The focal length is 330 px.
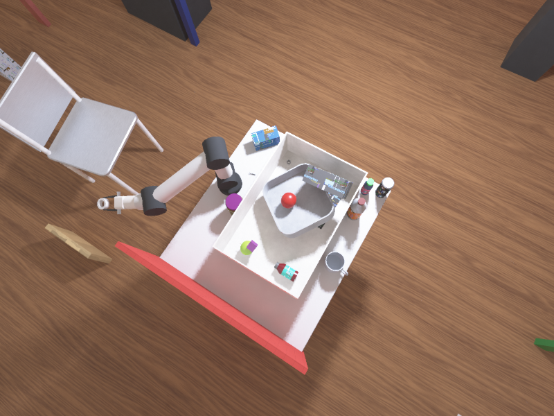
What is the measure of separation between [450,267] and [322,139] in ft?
4.00

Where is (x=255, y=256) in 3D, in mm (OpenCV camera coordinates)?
(-98, 217, 1499)

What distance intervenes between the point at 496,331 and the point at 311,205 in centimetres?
150.2

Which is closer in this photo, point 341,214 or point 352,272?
point 341,214

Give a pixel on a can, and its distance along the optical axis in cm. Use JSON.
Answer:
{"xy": [384, 187], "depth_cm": 143.2}

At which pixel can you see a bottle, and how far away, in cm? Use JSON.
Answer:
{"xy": [356, 209], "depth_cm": 139.3}

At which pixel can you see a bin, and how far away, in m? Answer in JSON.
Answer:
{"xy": [305, 206], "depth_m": 1.477}

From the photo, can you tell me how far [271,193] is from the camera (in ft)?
5.07

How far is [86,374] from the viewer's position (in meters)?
2.05

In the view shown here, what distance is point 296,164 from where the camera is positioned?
161.8 centimetres

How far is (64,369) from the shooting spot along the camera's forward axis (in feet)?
6.76

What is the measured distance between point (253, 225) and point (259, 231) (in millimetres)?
40

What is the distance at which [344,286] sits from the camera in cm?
213.0

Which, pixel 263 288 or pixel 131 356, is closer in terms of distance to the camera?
pixel 263 288

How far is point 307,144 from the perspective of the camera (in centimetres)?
147.3

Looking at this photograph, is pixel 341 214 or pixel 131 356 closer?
pixel 341 214

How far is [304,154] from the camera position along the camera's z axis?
1588 millimetres

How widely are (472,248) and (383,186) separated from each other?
1.15 metres

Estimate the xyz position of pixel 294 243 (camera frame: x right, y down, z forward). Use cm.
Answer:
(8.0, 16.2, 150.7)

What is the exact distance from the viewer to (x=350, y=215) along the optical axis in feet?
4.89
